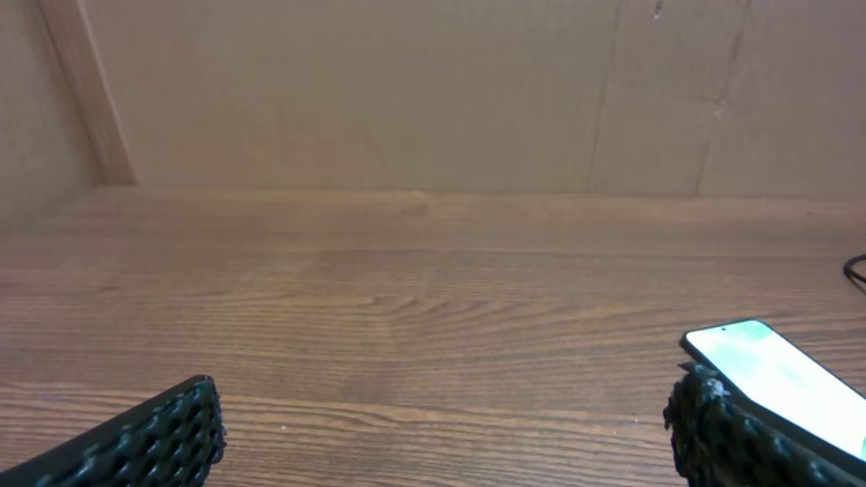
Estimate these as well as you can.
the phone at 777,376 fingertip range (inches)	12.9
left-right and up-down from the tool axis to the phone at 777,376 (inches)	9.5 right and 5.8 down
